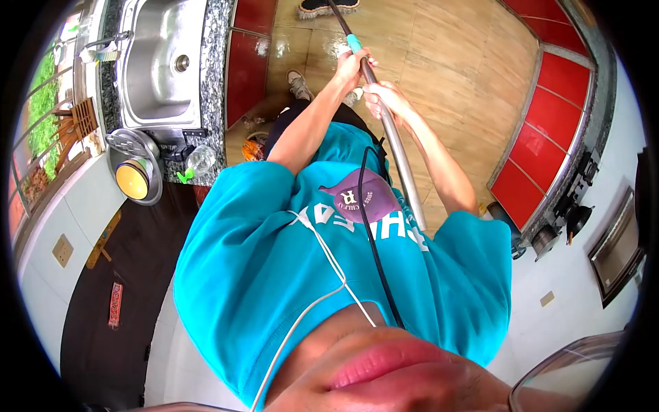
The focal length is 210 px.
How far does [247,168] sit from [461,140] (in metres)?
1.70

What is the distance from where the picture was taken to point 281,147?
0.37 metres

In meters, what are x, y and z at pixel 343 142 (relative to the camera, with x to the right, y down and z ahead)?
(0.031, -0.137, 0.473)

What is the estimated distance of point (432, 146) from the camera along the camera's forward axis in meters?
0.37

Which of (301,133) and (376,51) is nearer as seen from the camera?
(301,133)

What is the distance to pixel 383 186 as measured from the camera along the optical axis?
309 millimetres

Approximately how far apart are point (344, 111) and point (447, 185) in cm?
59.3

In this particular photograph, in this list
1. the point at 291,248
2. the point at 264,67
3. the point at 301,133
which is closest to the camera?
the point at 291,248

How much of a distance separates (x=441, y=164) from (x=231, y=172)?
39.0 cm

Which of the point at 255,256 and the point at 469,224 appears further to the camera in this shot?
the point at 469,224

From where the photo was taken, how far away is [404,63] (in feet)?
3.40

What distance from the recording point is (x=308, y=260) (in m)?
0.21

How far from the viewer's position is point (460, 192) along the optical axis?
14.12 inches

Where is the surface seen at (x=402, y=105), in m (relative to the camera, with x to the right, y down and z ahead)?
(0.141, -0.190, 0.364)

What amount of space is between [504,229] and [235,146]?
1.62 meters

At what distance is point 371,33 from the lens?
939 mm

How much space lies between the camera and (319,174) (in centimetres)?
36.5

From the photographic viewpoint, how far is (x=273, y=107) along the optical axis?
1.17 meters

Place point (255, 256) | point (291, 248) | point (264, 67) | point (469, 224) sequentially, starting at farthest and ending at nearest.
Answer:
point (264, 67) → point (469, 224) → point (291, 248) → point (255, 256)

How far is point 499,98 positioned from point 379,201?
165.5 cm

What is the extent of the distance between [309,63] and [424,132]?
99.5 cm

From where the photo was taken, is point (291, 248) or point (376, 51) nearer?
point (291, 248)

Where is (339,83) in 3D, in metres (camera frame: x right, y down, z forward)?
(0.019, -0.256, 0.404)
